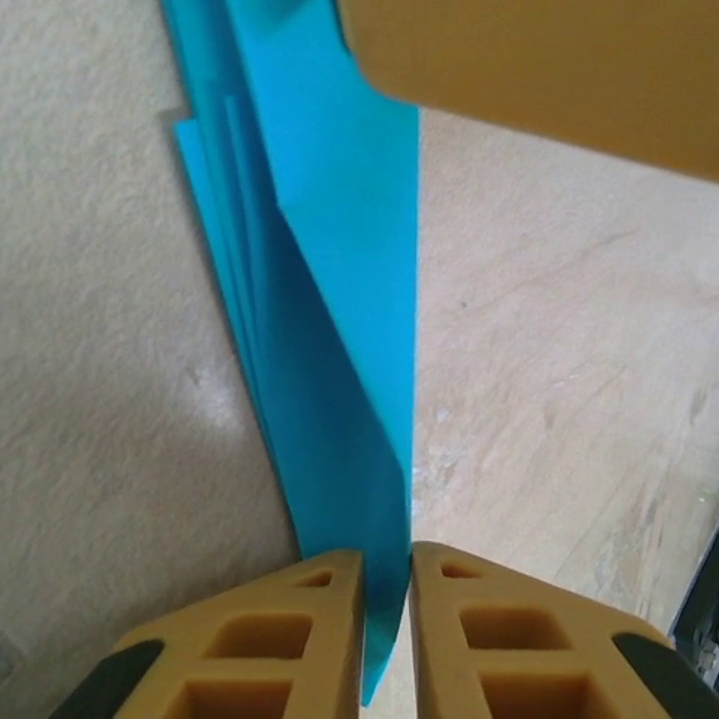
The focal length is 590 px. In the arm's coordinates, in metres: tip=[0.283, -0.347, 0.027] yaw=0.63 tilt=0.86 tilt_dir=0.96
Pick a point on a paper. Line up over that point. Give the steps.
Paper: pixel (339, 300)
Where the gripper would land: (382, 568)
Error right in the picture ≈ -0.005 m
Error up in the picture ≈ 0.044 m
Picture right, in the arm's axes = (cos(yaw), sin(yaw)) = (cos(0.63), sin(0.63)) = (0.808, 0.589)
Picture up, in the arm's axes = (-sin(yaw), cos(yaw)) = (-0.589, 0.808)
Move = error right × picture right + error up × picture up = -0.005 × (0.808, 0.589) + 0.044 × (-0.589, 0.808) = (-0.030, 0.033) m
New position = tip + move = (0.283, -0.347) + (-0.030, 0.033) = (0.253, -0.314) m
Distance to move = √((-0.030)² + 0.033²) = 0.045 m
Lined up to begin with (within 0.02 m)? 0.045 ≥ 0.02, so no
